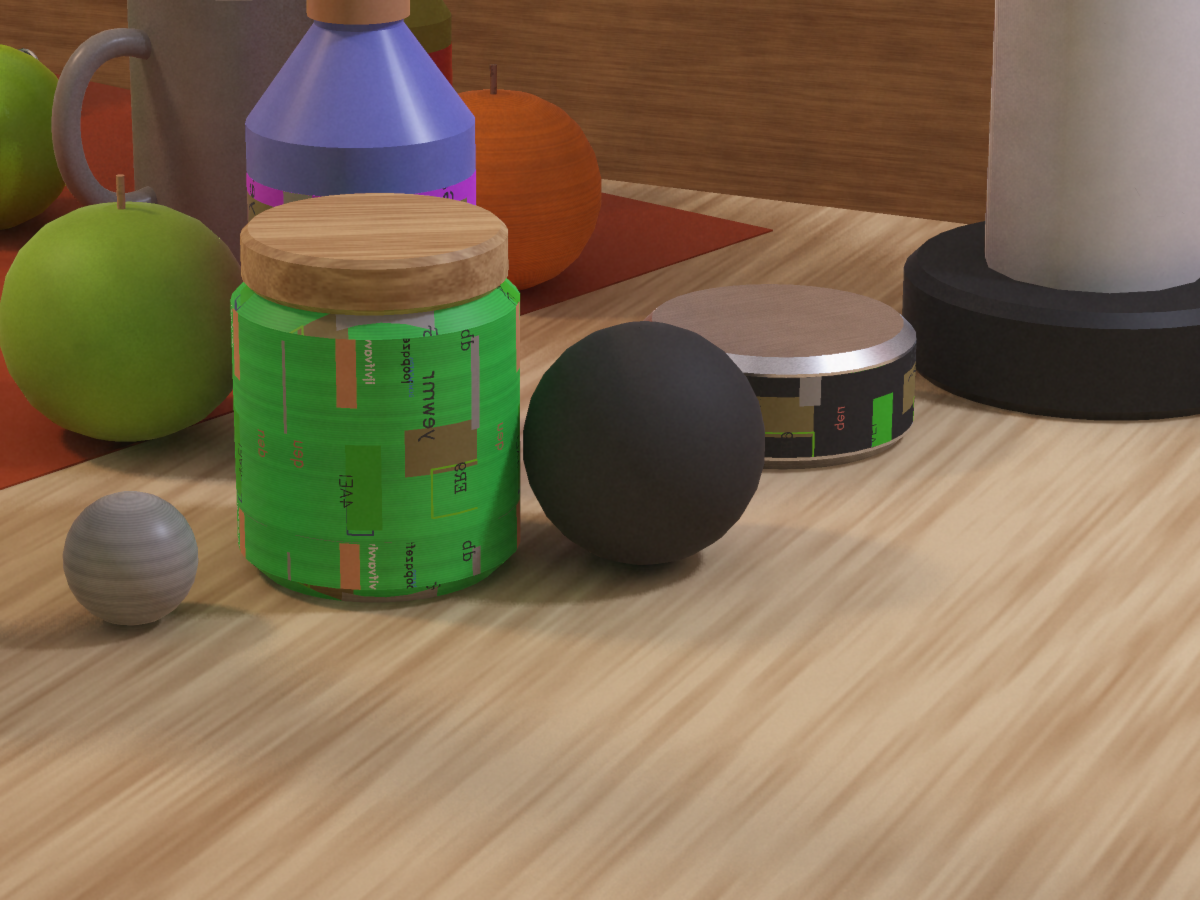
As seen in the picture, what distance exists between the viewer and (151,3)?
117.6 centimetres

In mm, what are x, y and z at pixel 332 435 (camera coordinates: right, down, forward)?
(-70, -4, 887)

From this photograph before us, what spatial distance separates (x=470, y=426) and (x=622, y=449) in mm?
41

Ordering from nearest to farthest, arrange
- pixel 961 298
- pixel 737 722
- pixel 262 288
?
pixel 737 722, pixel 262 288, pixel 961 298

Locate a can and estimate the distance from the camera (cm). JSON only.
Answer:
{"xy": [811, 366], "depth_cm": 99.9}

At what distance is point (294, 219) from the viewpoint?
0.913 meters

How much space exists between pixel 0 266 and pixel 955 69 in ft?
9.461

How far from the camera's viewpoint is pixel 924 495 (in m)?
0.990

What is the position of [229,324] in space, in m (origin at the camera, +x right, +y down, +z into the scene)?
(-0.110, -0.037, 1.008)

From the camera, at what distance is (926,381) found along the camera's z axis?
1.092 m

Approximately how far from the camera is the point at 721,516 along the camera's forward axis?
2.995ft

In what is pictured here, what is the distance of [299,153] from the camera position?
0.966 m

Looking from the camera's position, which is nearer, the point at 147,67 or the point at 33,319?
the point at 33,319

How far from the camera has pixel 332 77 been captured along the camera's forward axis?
96.9 cm

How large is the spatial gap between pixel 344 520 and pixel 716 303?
7.83 inches

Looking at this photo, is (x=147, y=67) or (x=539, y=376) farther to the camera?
(x=147, y=67)

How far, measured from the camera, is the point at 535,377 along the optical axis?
1.094 m

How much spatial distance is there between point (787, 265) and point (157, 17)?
240 millimetres
